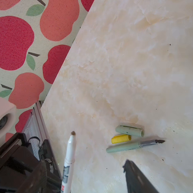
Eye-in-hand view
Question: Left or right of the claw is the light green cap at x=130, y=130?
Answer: right

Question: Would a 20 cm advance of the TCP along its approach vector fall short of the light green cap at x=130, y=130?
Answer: no

